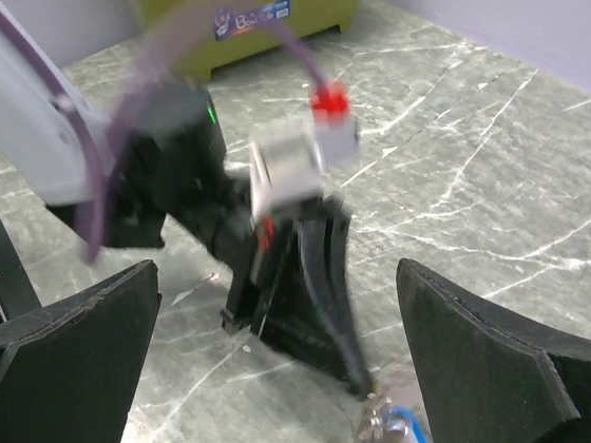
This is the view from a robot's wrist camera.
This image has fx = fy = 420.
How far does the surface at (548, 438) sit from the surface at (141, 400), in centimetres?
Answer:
35.9 cm
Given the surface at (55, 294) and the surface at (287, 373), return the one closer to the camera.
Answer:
the surface at (287, 373)
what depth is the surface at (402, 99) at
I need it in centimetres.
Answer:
58.0 cm
